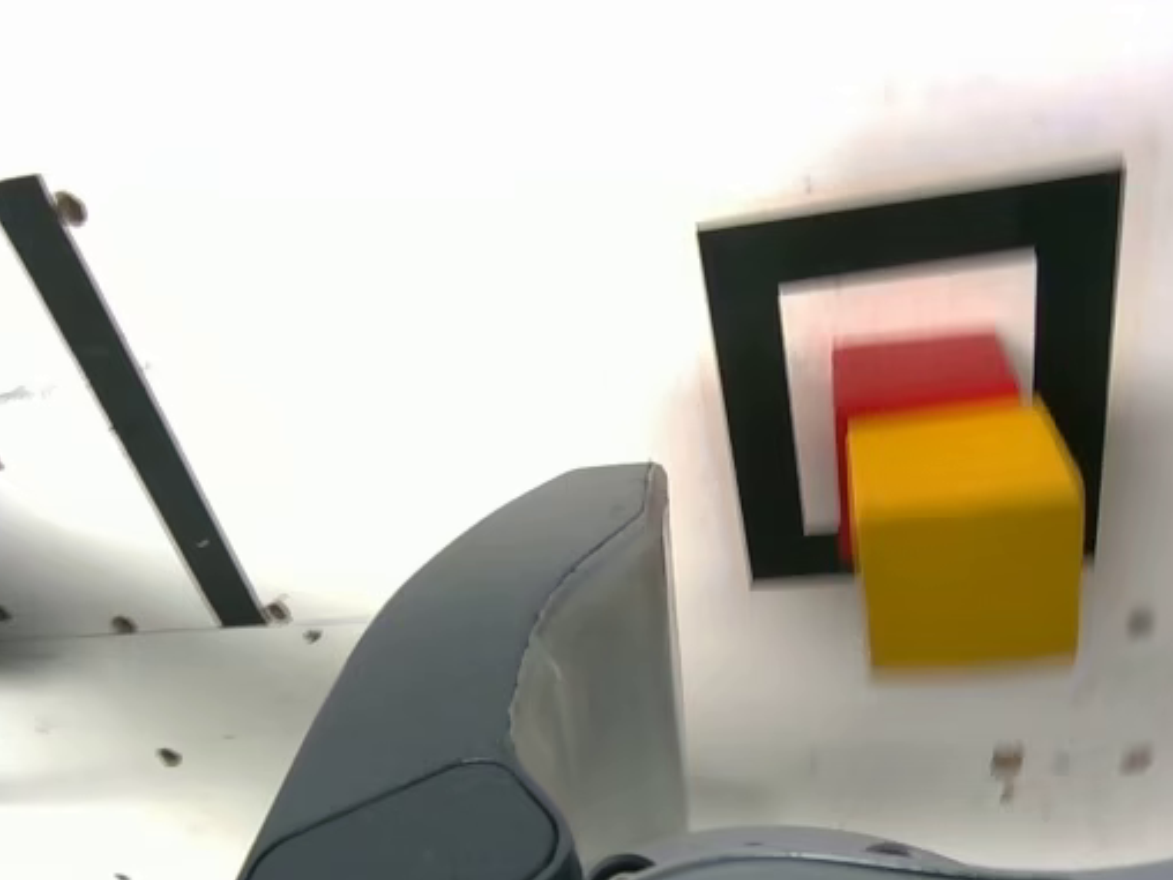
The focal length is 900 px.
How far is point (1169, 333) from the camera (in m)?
0.217
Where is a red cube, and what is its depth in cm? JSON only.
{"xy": [880, 375], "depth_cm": 21.0}
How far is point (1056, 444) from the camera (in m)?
0.175
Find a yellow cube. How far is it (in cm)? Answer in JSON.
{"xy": [968, 490], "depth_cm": 16.9}
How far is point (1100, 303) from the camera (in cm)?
21.6
